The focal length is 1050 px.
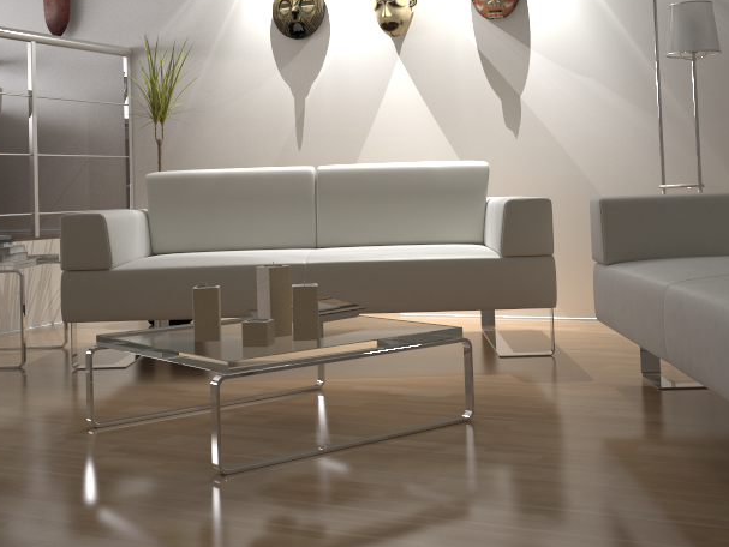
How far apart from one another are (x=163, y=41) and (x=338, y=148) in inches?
50.2

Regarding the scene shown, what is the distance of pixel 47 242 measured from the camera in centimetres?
536

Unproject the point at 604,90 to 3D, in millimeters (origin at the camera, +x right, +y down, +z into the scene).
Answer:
(1096, -834, 4749)

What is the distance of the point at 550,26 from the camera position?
15.9ft

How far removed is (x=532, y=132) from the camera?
4920 millimetres

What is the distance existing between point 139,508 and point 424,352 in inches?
80.2

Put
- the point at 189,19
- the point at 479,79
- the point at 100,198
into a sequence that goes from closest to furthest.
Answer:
the point at 479,79 → the point at 189,19 → the point at 100,198

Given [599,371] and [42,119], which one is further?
[42,119]

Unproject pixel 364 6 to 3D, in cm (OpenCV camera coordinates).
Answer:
(0, -136, 525)

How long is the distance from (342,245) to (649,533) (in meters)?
2.56

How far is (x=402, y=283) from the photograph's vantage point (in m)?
3.76

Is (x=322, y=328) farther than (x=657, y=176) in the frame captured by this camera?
No

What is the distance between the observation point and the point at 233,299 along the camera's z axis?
12.4ft

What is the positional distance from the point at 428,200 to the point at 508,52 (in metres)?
1.04

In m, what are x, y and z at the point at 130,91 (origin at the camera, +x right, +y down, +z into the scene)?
(-1.34, -1.04, 5.94)

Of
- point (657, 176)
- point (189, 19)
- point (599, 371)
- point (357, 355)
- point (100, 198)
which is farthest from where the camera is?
point (100, 198)

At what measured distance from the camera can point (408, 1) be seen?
16.7 feet

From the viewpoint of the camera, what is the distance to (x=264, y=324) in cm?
259

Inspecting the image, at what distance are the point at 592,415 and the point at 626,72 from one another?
2292 millimetres

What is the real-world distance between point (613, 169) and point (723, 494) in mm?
2807

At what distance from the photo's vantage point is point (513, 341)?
14.1 ft

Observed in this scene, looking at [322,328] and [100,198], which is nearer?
[322,328]

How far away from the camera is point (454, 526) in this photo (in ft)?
6.59
